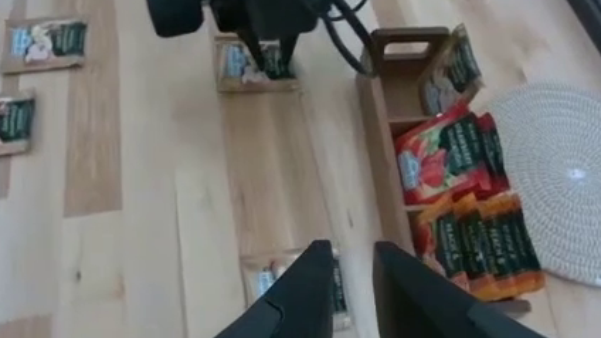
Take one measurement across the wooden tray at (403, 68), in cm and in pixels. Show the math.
Actual size ≈ 15.8 cm
Edge pixels: (380, 214), (407, 28)
Apparent size = √((407 − 380)² + (214 − 28)²) = 188 px
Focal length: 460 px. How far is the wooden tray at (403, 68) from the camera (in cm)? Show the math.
Distance = focal length × actual size ÷ apparent size = 460 × 15.8 ÷ 188 = 38.7 cm
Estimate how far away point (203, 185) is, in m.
0.386
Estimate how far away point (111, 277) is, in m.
0.346
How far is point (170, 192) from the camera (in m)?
0.381
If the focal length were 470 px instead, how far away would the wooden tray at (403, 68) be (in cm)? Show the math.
Distance = focal length × actual size ÷ apparent size = 470 × 15.8 ÷ 188 = 39.5 cm
